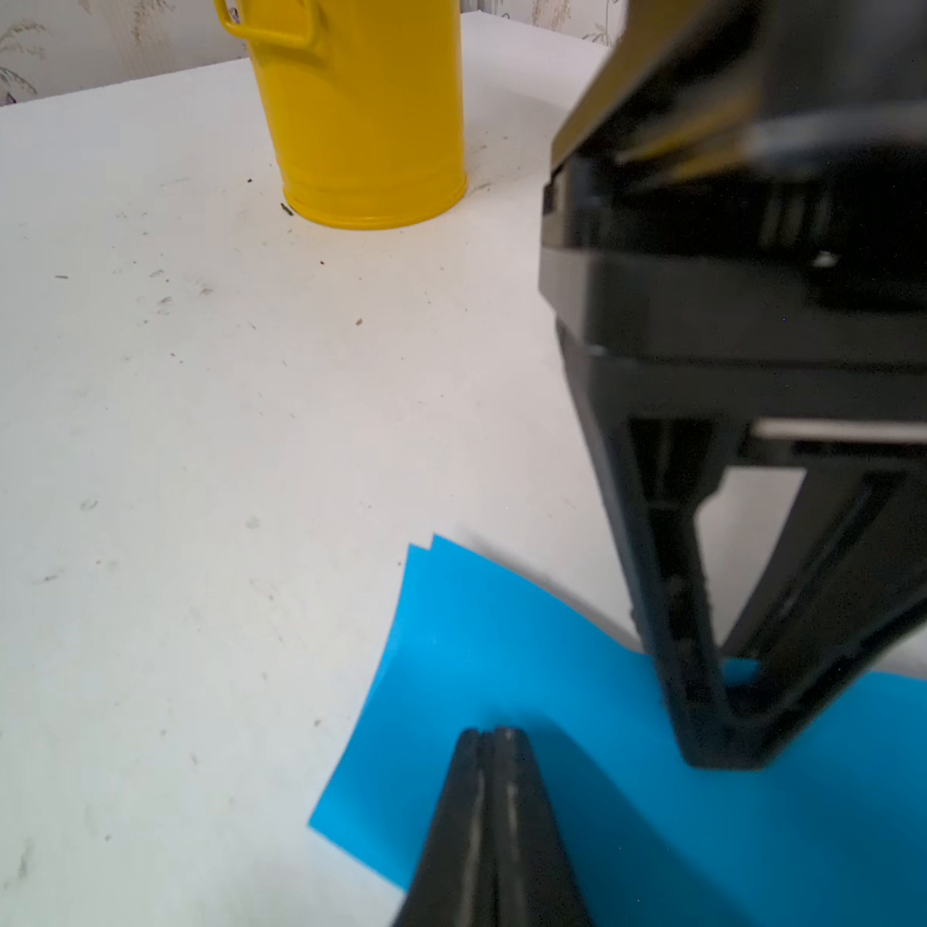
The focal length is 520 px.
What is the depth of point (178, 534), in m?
0.132
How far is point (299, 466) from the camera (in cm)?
14.7
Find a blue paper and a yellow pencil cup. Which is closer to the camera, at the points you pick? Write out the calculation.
Blue paper: at (901, 819), depth ≈ 9.3 cm
Yellow pencil cup: at (355, 62), depth ≈ 19.3 cm
Comparison: 9.3 < 19.3
Closer: blue paper
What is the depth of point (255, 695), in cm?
10.8
